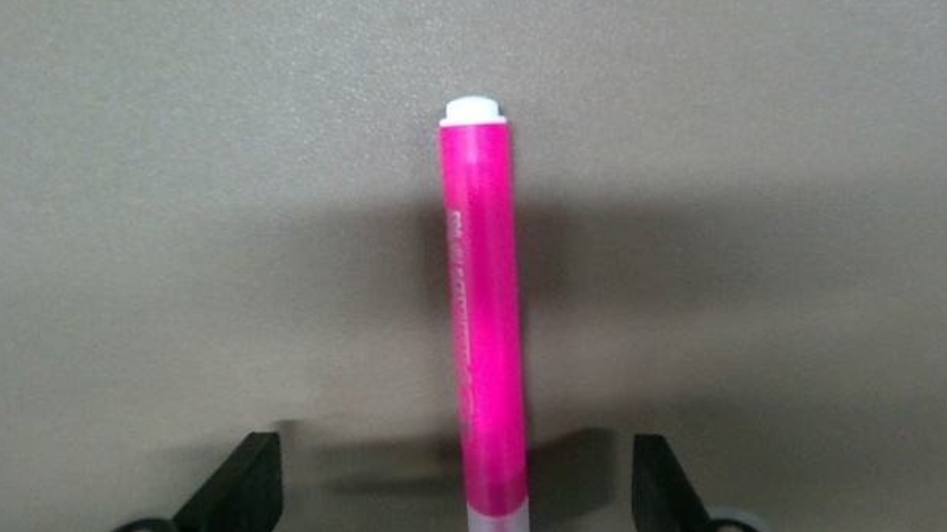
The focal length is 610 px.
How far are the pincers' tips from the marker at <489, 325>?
4.9 centimetres
